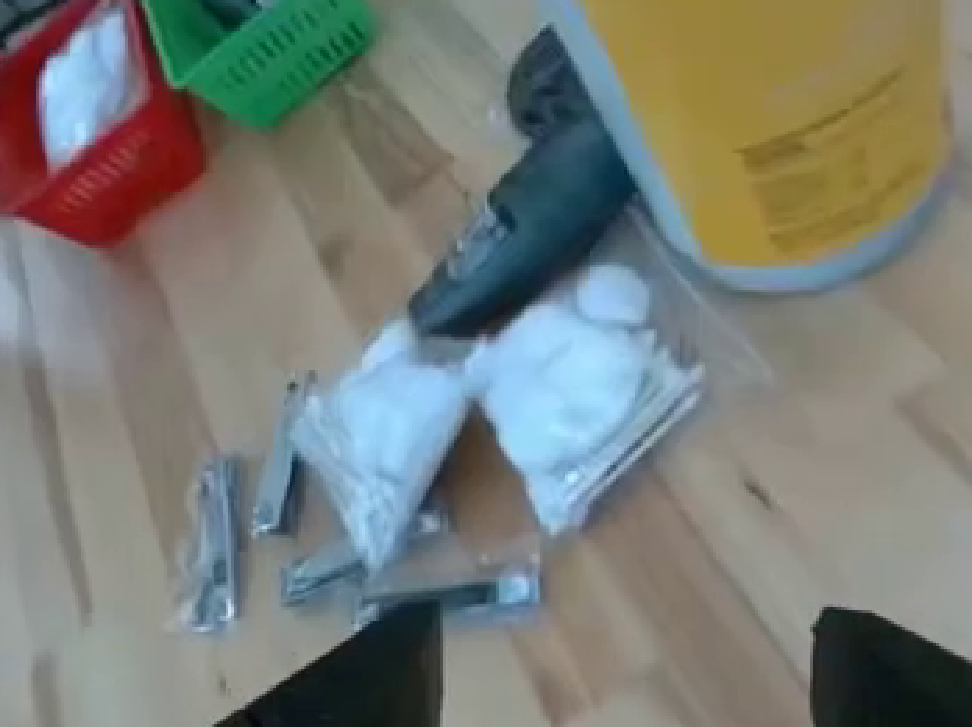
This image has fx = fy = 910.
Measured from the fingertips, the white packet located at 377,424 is 0.25 m away.
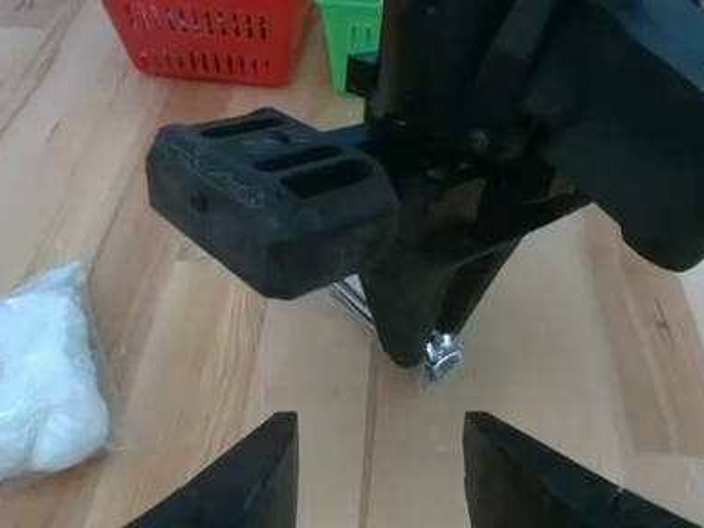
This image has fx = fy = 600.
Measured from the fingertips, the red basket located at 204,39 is 0.28 m away.
